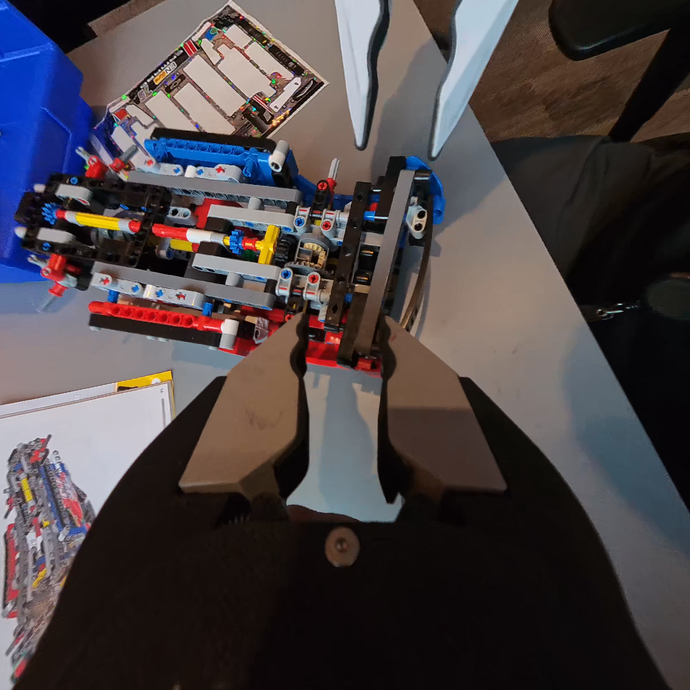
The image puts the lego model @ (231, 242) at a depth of 16.3 cm.
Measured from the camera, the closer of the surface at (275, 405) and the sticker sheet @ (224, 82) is the surface at (275, 405).
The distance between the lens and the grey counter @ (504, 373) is 19.4 cm.
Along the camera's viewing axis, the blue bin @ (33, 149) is 23.4 cm out.
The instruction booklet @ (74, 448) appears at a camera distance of 23.8 cm.
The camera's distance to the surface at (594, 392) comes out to 18.3 cm.
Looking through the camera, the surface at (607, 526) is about 17.0 cm away.
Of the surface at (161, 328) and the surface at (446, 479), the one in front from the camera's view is the surface at (446, 479).
